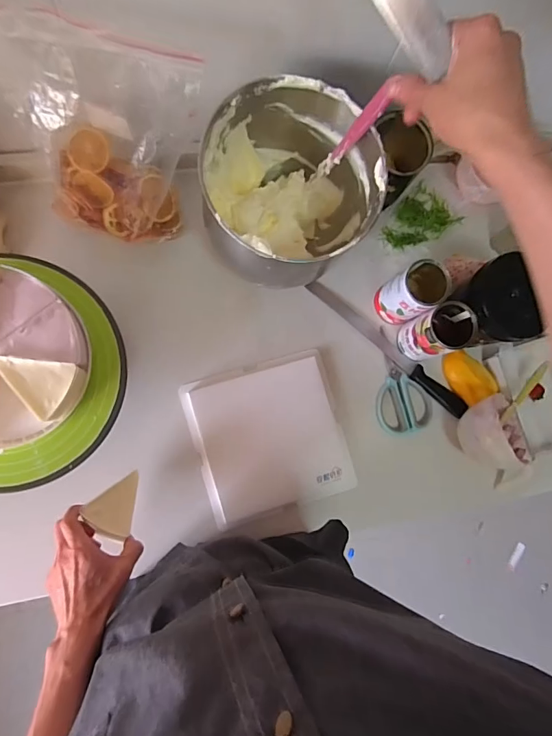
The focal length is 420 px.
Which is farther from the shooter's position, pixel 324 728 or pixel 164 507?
pixel 164 507

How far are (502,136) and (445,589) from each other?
0.801 meters

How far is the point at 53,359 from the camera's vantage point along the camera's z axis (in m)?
0.463

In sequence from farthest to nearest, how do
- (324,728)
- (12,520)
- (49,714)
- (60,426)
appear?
(12,520) → (60,426) → (49,714) → (324,728)

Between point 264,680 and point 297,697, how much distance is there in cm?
2.4

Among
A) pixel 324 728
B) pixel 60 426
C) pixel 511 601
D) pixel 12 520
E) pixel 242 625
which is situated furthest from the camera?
pixel 511 601

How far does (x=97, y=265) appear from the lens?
0.680 metres

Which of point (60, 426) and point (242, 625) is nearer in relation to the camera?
point (242, 625)

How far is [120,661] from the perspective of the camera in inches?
11.76

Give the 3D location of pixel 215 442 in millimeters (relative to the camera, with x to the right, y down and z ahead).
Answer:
(-97, 118, 655)

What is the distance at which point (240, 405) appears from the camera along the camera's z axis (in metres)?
0.675

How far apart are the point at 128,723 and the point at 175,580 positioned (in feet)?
0.673

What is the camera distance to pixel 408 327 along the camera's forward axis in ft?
2.328

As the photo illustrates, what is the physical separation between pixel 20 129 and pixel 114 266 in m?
0.221

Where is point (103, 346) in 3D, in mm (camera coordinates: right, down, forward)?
(-219, -27, 524)

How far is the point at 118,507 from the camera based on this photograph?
0.545 meters

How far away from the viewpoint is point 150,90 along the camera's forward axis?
469mm

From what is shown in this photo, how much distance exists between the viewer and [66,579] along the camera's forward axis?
46.6 centimetres

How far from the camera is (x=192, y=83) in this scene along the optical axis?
462 millimetres

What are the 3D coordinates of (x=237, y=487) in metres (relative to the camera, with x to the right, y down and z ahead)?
(-0.062, 0.192, 0.657)

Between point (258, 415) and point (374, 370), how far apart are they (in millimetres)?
213

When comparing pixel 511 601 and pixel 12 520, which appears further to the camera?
pixel 511 601

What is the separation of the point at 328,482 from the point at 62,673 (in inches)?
16.74
